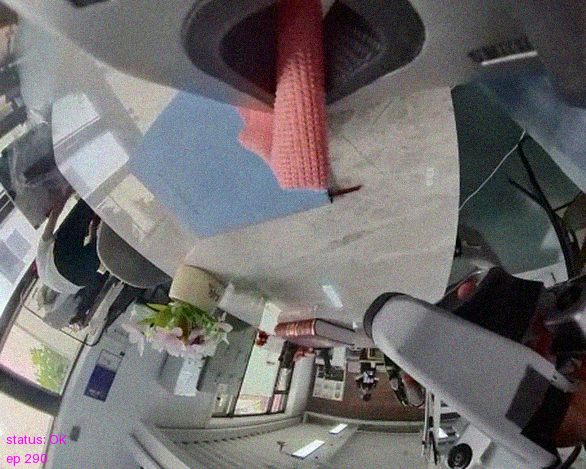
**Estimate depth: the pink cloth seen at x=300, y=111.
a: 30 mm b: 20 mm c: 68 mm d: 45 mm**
c

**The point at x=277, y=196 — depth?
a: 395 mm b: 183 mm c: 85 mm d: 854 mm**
b

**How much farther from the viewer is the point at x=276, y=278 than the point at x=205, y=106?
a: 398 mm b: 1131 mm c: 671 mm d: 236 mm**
d

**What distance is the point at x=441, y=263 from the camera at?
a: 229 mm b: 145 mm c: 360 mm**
a

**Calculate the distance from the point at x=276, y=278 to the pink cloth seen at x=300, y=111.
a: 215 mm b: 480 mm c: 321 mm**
c

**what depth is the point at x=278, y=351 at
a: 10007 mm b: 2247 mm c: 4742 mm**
c

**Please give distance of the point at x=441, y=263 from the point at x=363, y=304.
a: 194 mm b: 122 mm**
a

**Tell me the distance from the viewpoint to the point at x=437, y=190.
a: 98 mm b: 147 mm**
b

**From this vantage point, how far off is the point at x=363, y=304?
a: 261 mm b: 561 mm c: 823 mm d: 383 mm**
d

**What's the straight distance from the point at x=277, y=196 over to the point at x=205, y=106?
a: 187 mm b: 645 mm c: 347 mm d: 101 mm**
d

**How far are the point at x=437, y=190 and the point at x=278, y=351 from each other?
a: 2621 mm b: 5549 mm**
b

